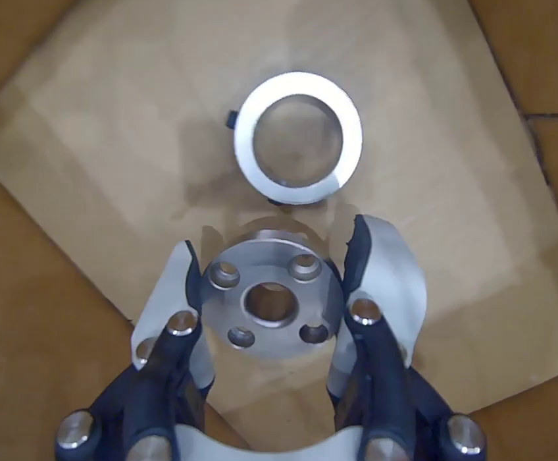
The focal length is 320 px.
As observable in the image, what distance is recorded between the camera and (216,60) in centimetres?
12.6

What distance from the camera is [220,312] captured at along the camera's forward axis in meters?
0.112

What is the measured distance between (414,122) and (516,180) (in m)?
0.053

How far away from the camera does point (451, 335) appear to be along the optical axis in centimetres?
16.1

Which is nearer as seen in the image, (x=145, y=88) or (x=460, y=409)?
(x=145, y=88)

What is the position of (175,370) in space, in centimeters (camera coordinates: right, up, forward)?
(-2.6, -3.5, 7.6)

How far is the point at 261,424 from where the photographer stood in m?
0.191

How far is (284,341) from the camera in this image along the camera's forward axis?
0.113 meters

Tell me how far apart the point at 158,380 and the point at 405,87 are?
13.1 centimetres

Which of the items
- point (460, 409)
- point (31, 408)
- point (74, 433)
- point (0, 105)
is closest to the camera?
point (74, 433)

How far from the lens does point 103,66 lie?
13.0 centimetres

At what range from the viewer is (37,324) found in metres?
0.131

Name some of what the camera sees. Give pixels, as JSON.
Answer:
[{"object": "plain silver metal ring", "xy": [244, 140]}]

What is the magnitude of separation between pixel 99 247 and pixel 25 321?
45mm

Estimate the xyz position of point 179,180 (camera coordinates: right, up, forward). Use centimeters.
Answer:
(-4.6, 2.2, 14.4)

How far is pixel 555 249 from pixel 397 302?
0.118 metres

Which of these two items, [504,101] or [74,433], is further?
[504,101]

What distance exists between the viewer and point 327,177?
0.124 meters
